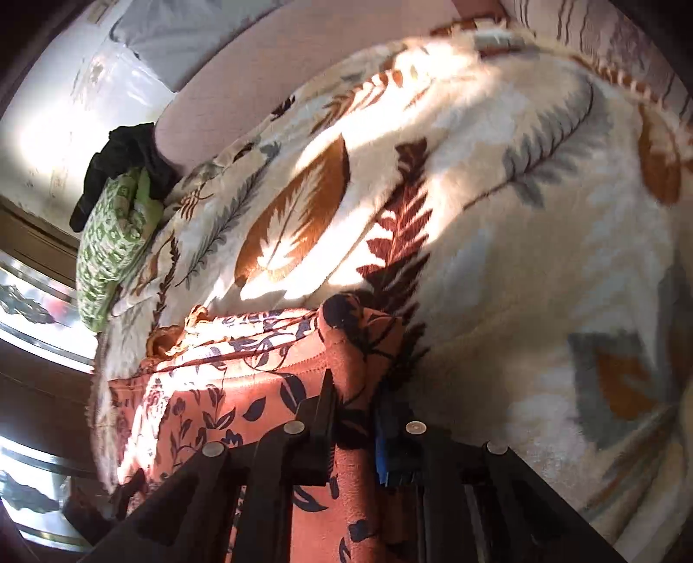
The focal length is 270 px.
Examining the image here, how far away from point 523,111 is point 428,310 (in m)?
0.193

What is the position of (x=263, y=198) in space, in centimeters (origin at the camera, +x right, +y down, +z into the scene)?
(-10.2, -12.3, 27.8)

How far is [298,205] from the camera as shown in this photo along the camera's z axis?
0.792 feet

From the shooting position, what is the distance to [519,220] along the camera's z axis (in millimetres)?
128

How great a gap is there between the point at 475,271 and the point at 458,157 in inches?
3.74

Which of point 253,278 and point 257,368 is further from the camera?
point 253,278

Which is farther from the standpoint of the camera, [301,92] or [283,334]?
[301,92]

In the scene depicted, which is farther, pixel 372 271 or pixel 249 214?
pixel 249 214

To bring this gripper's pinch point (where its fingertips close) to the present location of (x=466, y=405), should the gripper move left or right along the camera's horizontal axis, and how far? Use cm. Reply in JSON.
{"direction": "right", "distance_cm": 5.5}

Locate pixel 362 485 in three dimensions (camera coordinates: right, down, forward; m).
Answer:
(0.004, 0.071, 0.088)

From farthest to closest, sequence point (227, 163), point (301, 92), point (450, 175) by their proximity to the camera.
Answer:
point (227, 163), point (301, 92), point (450, 175)

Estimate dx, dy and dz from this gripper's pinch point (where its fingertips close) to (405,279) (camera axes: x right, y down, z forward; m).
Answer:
(0.031, -0.052, 0.030)

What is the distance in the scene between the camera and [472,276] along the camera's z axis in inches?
5.31

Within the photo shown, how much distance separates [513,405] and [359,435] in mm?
74

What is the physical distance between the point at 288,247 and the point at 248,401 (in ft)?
0.442

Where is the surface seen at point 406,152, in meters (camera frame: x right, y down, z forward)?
(0.044, -0.122, 0.185)

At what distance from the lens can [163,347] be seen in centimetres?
26.7

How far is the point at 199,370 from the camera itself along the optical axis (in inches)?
7.79

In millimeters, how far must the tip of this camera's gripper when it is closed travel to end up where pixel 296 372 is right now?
39

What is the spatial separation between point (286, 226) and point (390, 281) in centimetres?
12.8

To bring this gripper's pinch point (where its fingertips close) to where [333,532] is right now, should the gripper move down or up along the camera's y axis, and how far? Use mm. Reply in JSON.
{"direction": "down", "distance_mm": 79}

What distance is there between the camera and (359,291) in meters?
0.175

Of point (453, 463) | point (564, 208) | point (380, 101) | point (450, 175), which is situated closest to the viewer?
point (453, 463)

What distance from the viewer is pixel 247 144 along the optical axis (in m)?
0.367

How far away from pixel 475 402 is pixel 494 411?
0.011 m

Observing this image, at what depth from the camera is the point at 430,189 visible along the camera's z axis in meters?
0.168

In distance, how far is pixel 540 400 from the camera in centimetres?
9.6
